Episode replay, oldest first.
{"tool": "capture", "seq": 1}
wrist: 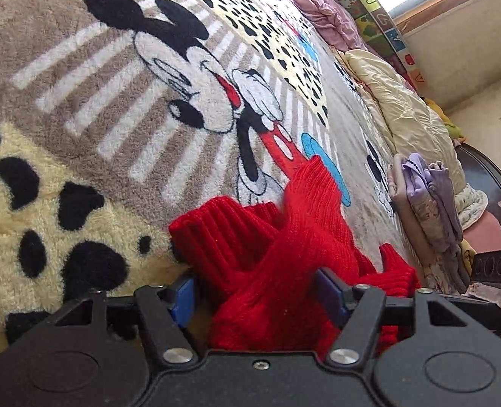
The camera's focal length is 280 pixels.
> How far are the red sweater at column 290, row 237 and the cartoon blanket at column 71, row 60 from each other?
0.176 meters
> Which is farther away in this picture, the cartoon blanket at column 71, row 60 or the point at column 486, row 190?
the point at column 486, row 190
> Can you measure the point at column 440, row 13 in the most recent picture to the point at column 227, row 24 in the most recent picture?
1.843 meters
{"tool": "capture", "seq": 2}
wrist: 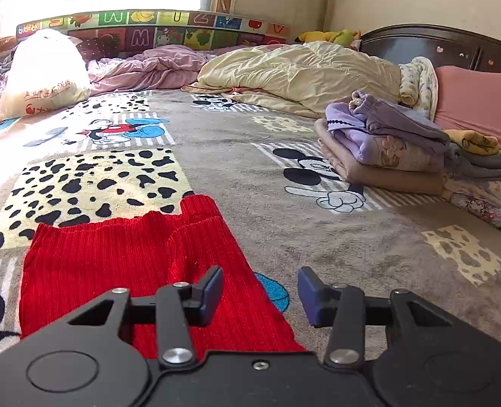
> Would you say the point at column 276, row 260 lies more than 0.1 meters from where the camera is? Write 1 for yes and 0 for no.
1
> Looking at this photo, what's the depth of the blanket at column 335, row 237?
0.351 meters
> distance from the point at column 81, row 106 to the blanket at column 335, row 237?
0.902 meters
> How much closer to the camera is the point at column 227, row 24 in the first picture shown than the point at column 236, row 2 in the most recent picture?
1.085 meters
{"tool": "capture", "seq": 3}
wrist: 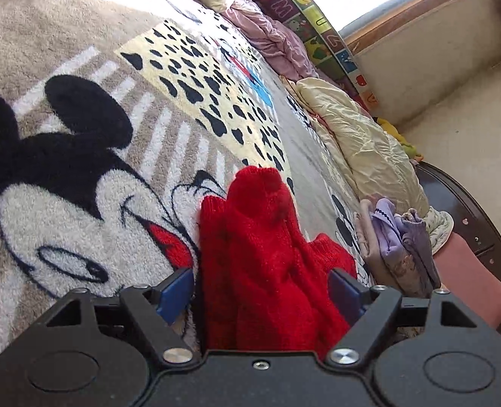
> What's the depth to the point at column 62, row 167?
0.128 meters
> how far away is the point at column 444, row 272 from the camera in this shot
1.014 meters
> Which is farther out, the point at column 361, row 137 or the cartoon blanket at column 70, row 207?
the point at column 361, row 137
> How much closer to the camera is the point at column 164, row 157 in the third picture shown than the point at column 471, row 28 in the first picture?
0.990 meters
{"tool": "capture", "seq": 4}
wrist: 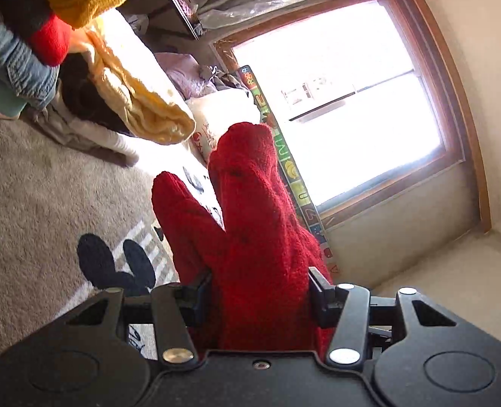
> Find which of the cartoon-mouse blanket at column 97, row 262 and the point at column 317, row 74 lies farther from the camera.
the point at column 317, row 74
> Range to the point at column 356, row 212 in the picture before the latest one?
0.803 meters
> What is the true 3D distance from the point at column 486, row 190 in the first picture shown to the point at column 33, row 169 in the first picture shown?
1.754 meters
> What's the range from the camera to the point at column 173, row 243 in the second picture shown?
0.262 meters
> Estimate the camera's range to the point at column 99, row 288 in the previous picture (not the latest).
0.114 meters
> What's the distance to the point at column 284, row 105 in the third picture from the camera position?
0.838 meters
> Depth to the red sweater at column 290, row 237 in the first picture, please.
0.155 meters
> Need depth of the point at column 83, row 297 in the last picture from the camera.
0.244 meters
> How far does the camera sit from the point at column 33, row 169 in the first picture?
0.102 meters
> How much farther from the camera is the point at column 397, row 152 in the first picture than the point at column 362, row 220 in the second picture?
0.578 meters
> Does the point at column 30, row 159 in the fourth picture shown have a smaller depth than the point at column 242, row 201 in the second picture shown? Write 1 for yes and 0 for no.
1
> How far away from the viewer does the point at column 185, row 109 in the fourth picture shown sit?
0.450 meters
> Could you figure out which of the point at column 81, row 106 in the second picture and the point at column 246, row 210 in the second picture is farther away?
the point at column 81, row 106 in the second picture
